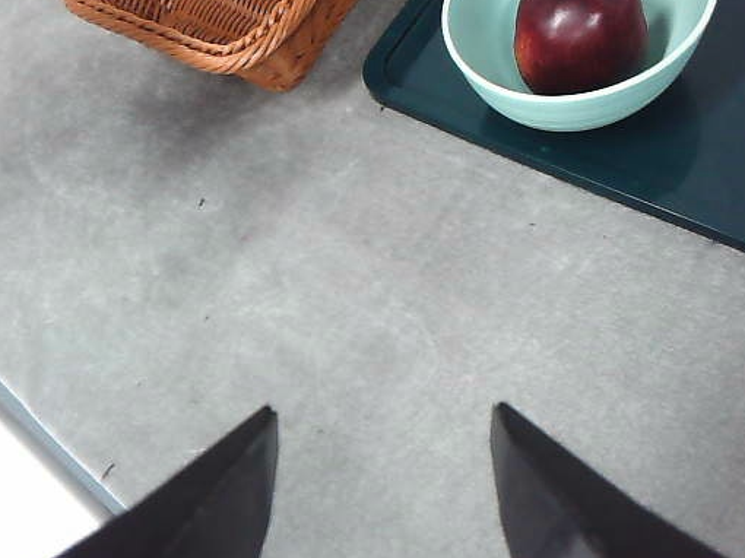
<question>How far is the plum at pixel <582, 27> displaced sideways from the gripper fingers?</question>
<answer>right 3.5in</answer>
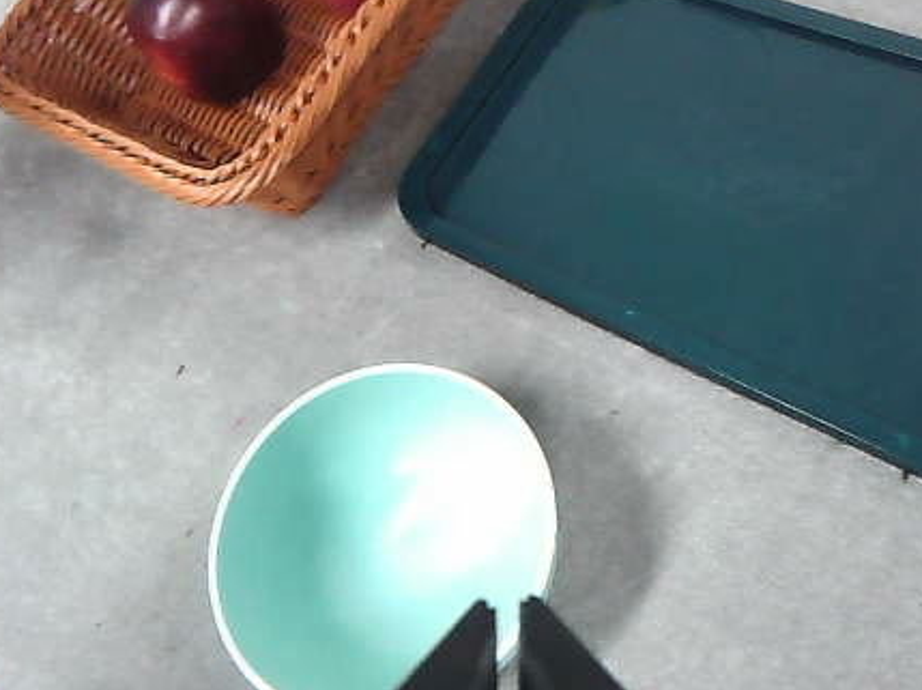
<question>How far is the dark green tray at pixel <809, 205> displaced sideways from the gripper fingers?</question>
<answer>right 4.7in</answer>
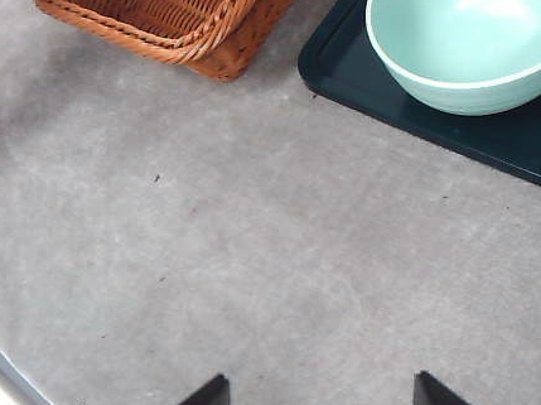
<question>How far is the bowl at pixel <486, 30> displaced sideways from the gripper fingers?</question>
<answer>right 4.0in</answer>
